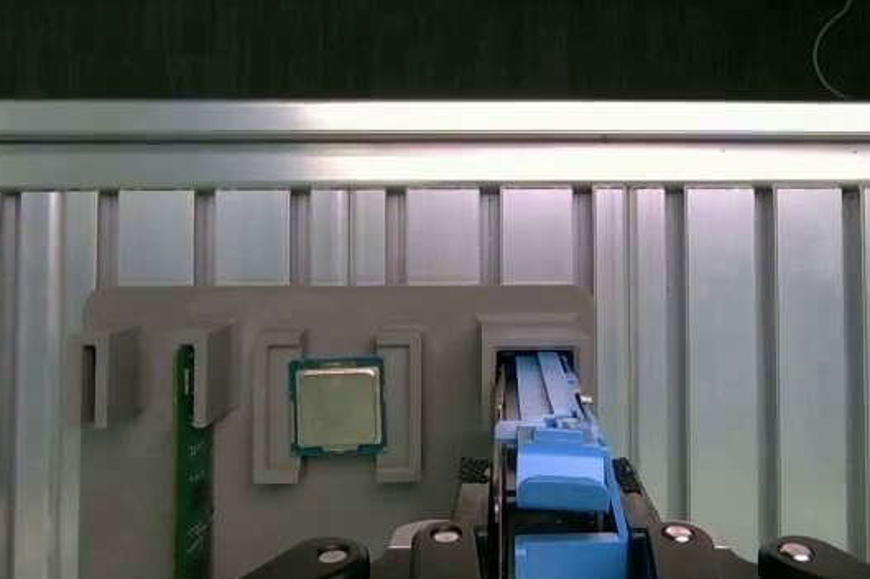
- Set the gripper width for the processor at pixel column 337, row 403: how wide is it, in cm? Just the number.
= 3.5
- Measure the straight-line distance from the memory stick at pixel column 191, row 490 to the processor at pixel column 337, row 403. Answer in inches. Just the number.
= 2.5
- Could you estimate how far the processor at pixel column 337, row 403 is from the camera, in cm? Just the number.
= 24.8
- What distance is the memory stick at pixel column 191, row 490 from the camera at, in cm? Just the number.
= 24.3
